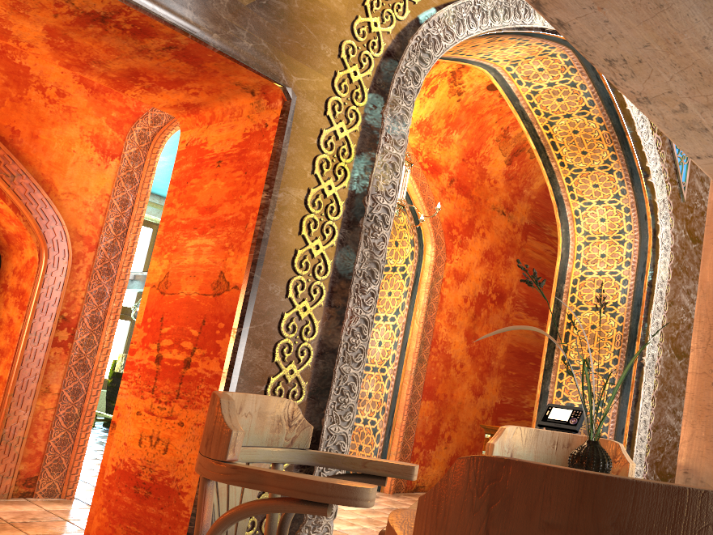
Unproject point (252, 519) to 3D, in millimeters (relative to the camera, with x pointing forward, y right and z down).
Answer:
(3660, -499, 1288)

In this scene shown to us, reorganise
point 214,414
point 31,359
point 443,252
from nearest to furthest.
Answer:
point 214,414
point 31,359
point 443,252

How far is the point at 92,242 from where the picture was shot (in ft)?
21.3

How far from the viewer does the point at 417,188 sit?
8834 mm

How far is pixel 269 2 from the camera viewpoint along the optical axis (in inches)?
149

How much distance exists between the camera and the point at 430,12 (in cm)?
453

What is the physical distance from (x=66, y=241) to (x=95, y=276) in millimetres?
359

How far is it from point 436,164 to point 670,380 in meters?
4.15

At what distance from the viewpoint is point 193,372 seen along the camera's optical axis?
12.6ft

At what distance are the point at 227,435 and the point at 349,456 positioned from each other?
0.65 m

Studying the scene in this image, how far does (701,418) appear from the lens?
2845 mm

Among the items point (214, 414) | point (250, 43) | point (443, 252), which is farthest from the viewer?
point (443, 252)

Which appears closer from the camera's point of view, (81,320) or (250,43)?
(250,43)

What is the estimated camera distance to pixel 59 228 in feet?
20.6

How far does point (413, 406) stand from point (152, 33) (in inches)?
247

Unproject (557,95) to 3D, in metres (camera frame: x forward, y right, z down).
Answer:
(6.45, 1.87, -1.65)

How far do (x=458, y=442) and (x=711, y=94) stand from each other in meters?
7.76

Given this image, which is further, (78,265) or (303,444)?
(78,265)

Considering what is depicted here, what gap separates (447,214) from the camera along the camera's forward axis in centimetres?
932

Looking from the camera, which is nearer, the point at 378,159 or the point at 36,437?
the point at 378,159

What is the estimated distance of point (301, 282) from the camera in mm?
3882

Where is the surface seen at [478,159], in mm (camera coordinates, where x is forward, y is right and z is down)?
(9576, 1666, -1507)

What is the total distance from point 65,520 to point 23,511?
1.12 feet
